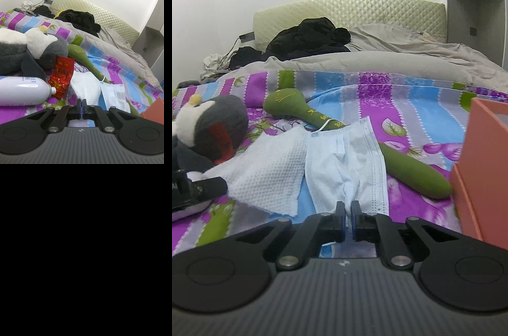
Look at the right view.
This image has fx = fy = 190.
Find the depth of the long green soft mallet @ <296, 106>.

Roughly 14.8 inches from the viewpoint.

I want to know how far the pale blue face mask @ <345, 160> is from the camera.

Estimated at 7.0 inches.

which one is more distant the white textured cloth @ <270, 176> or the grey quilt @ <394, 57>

That would be the grey quilt.

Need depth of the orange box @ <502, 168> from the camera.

It's about 4.1 inches away.

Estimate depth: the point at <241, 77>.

About 18.6 inches.

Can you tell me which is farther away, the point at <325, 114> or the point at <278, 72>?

The point at <278, 72> sits farther back.

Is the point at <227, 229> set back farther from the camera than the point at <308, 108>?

No.

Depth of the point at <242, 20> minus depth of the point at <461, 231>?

Around 44.4 inches deeper.

